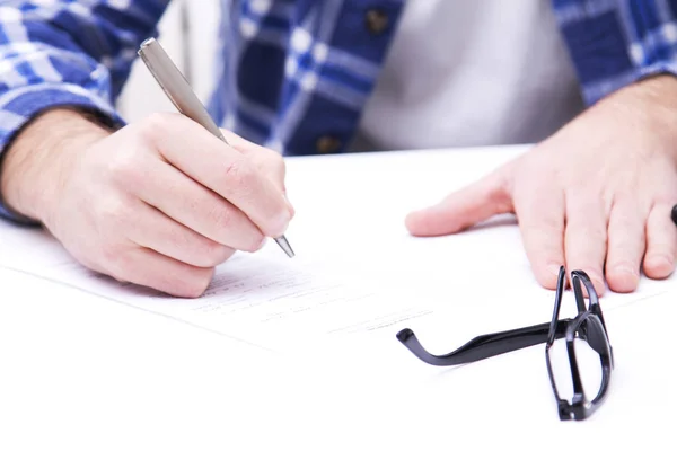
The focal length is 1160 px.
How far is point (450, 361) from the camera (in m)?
0.528
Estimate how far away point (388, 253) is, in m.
0.688
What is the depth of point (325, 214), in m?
0.769
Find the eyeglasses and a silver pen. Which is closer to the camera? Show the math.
Eyeglasses: at (544, 334), depth ≈ 55.0 cm
Silver pen: at (184, 98), depth ≈ 61.7 cm
Comparison: 55.0 < 61.7
Closer: eyeglasses
